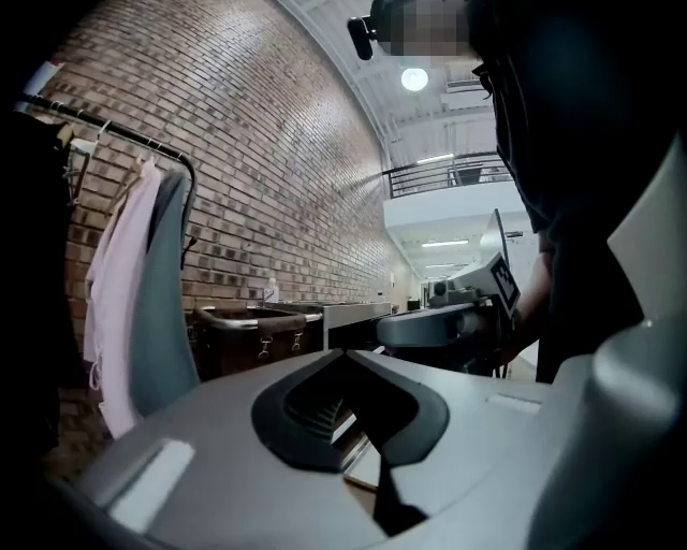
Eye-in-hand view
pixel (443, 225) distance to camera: 2.8 meters.
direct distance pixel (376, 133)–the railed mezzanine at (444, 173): 2.1 meters.
